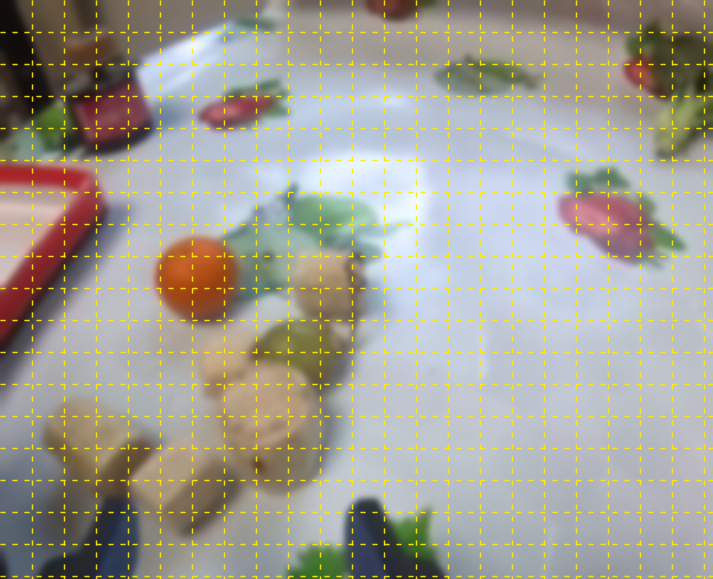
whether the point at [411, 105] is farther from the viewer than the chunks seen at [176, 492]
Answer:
Yes.
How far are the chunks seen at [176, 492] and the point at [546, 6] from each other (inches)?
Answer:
Close to 20 in.
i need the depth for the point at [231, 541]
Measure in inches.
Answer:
Its depth is about 6 in.
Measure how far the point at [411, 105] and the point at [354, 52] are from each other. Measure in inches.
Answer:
Estimated: 5 in.
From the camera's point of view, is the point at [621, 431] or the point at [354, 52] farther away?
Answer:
The point at [354, 52] is farther.
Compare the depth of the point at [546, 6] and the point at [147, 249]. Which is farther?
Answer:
The point at [546, 6].
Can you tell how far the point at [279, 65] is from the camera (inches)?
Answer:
That's 18 in.
